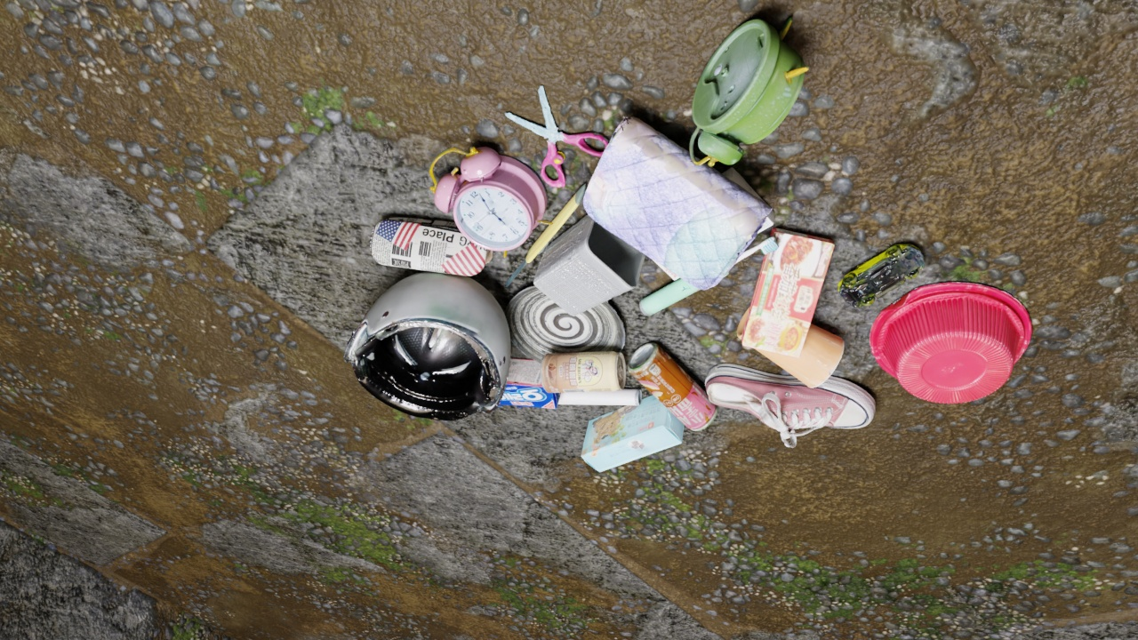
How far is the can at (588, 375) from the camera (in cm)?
118.3
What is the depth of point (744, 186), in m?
0.991
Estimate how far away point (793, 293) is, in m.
0.998
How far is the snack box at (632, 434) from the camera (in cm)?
128.4
